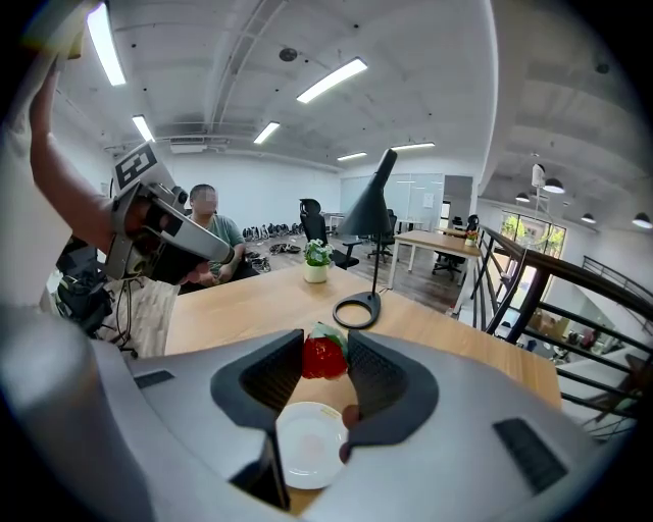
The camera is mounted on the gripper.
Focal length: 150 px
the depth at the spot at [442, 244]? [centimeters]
150.1 centimeters.
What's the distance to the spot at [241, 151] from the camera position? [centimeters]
364.4 centimeters.
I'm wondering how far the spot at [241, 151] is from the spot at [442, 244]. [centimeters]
530.6 centimeters.
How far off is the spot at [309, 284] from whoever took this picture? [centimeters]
66.2 centimeters.
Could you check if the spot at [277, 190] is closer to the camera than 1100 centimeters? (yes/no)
Yes.
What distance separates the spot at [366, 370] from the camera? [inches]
3.2 inches.
